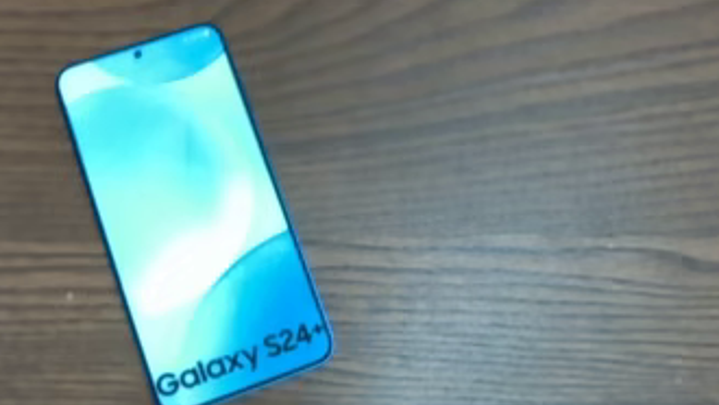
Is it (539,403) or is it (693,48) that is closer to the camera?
(539,403)

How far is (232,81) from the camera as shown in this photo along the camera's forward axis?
313 mm

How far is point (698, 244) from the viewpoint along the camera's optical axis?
12.07 inches

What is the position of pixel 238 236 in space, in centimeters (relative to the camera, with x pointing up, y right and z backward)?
(-1.4, -4.9, -29.5)

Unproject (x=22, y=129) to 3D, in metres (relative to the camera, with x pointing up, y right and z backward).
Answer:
(0.031, -0.144, -0.316)

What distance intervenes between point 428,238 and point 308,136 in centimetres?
6.9

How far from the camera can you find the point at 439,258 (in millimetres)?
303

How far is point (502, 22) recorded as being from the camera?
1.092ft

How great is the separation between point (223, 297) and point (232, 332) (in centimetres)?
1.5

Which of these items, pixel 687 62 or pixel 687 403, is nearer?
pixel 687 403

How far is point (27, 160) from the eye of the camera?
31.2 cm

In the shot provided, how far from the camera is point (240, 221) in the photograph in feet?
0.974

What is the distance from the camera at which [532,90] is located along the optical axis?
1.064ft

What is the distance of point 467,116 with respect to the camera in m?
0.320

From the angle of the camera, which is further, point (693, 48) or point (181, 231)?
point (693, 48)

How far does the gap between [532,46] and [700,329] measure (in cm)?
14.8

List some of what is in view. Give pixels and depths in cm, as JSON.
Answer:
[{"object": "phone", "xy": [195, 218], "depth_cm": 29.7}]

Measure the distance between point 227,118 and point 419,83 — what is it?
0.086m
